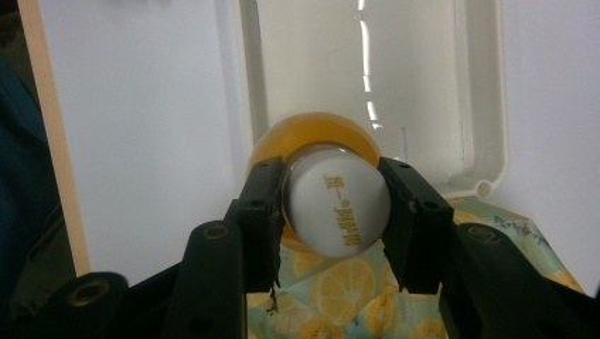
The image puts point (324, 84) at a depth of 262 mm.
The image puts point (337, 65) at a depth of 262 mm.
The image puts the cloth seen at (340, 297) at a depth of 189 mm.
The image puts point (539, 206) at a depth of 296 mm.
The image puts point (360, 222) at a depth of 90 mm.
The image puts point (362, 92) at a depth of 266 mm.
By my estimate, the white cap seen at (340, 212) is 89 mm from the camera.
